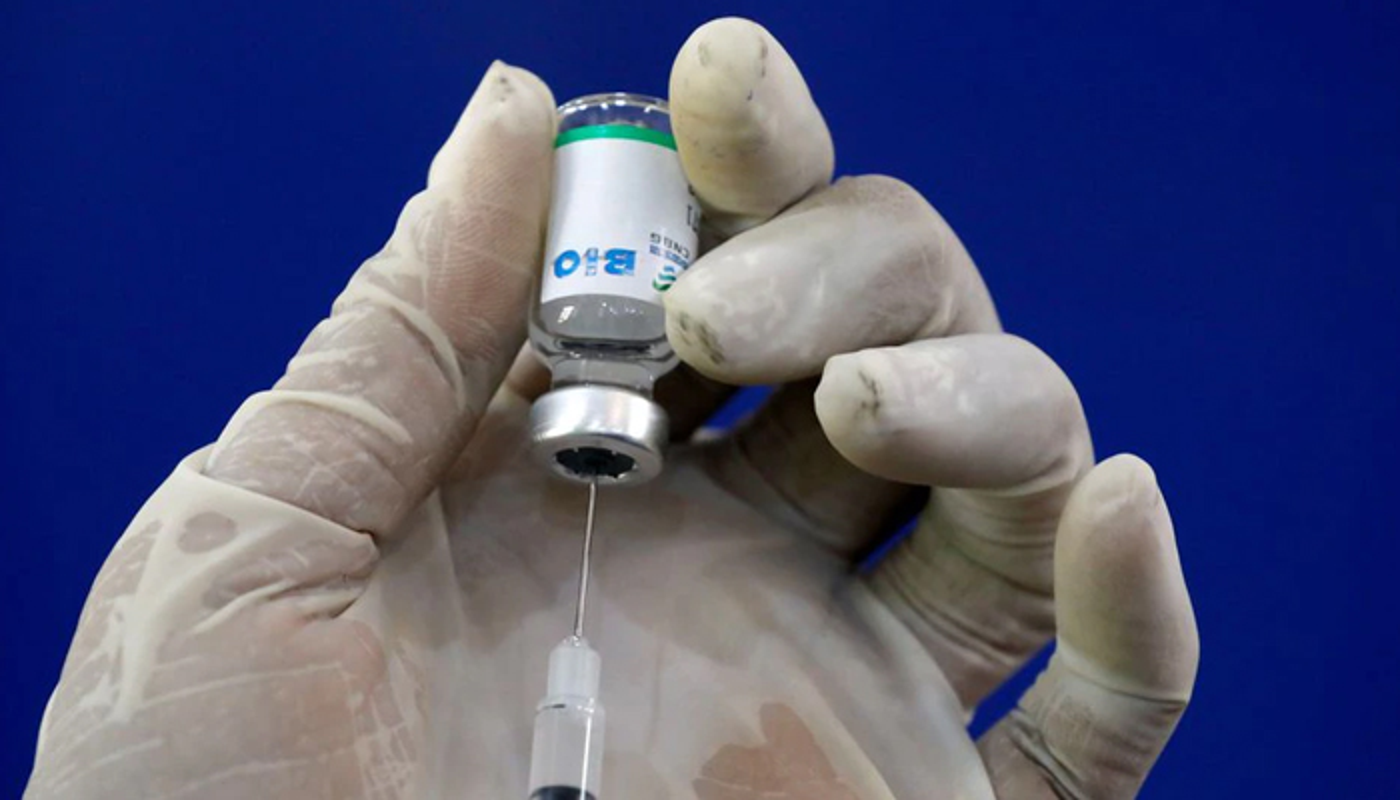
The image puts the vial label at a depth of 248 mm.
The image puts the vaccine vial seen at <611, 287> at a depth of 245 mm.
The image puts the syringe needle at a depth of 249 mm.
